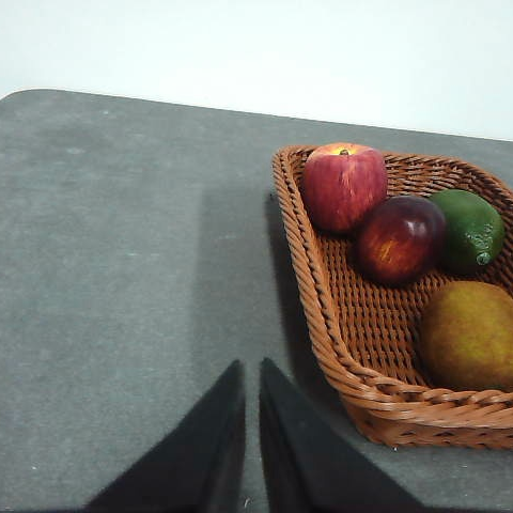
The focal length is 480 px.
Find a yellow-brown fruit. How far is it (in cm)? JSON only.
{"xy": [478, 335], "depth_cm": 25.2}
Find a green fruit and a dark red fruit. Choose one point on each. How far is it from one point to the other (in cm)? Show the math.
Green fruit: at (469, 228), depth ~ 35.2 cm
Dark red fruit: at (400, 236), depth ~ 32.5 cm
Offset in the image plane ~ 5.8 cm
Depth offset = 35.2 - 32.5 = 2.7 cm
Straight-line distance = sqrt(offset in the image plane**2 + depth offset**2) = sqrt(5.8**2 + 2.7**2) = 6.4 cm
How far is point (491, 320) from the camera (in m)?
0.257
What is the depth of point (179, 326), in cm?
30.6
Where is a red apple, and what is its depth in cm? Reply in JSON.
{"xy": [343, 184], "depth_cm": 36.7}
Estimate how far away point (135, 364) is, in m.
0.274
